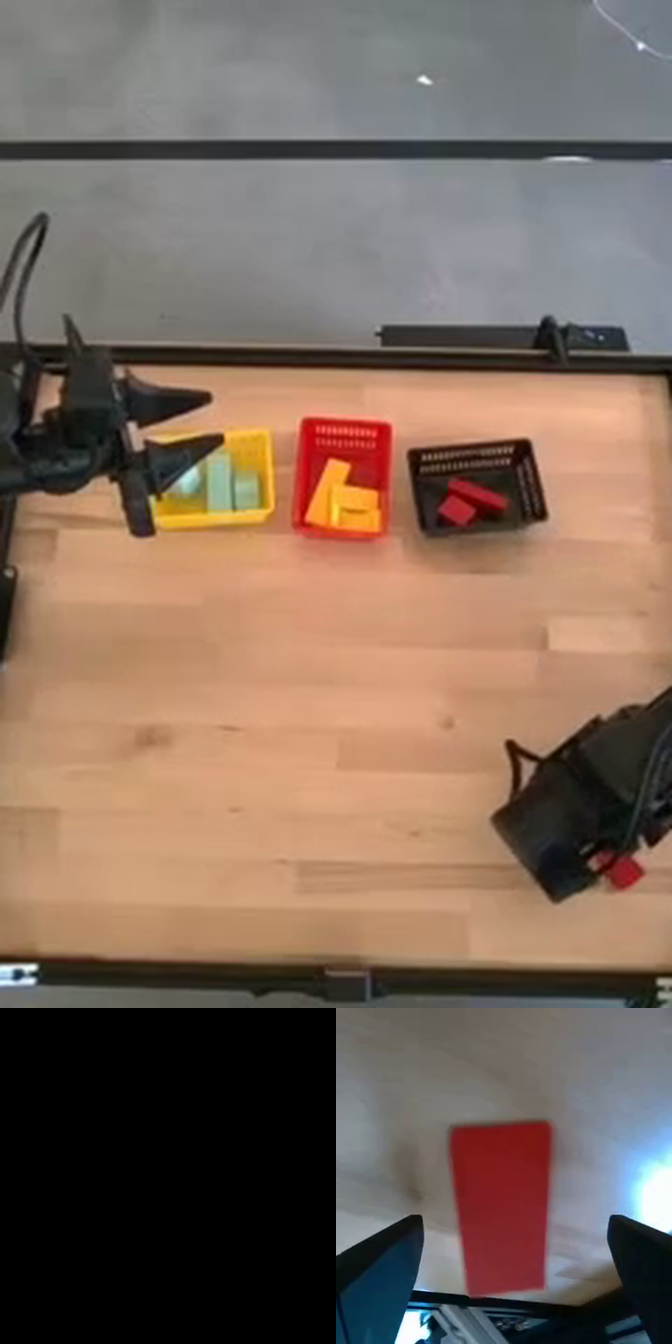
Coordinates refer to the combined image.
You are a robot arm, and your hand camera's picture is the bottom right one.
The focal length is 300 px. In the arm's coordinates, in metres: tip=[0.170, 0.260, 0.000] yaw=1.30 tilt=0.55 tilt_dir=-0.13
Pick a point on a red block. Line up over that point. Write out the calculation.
Red block: at (501, 1204)
Where the gripper would land: (518, 1201)
Gap right in the picture ≈ -0.006 m
Gap up in the picture ≈ -0.002 m
Picture right, in the arm's axes = (cos(yaw), sin(yaw)) = (cos(1.30), sin(1.30)) = (0.267, 0.964)
Picture up, in the arm's axes = (-sin(yaw), cos(yaw)) = (-0.964, 0.267)
Move = gap right * picture right + gap up * picture up = -0.006 * (0.267, 0.964) + (-0.002) * (-0.964, 0.267) = (0.000, -0.006) m
New position = tip + move = (0.170, 0.260) + (0.000, -0.006) = (0.170, 0.254) m
Length of the move = sqrt(0.000^2 + (-0.006)^2) = 0.006 m
Lined up before moving (within 0.02 m)? 0.006 < 0.02, so yes
